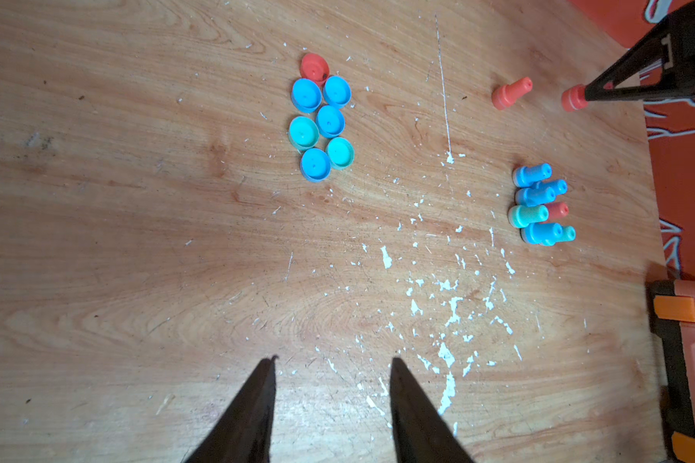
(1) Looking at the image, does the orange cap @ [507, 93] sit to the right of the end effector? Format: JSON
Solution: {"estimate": true}
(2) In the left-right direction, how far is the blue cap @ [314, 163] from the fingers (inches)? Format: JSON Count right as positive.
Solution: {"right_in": -0.5}
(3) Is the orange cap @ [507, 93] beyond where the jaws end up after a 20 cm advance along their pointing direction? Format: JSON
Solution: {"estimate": true}
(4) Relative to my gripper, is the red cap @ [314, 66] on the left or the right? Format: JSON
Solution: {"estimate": "left"}
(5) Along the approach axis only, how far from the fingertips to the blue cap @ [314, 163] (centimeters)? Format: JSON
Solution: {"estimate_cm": 16.2}
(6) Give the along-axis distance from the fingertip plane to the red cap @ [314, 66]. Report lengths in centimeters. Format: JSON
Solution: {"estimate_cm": 21.3}
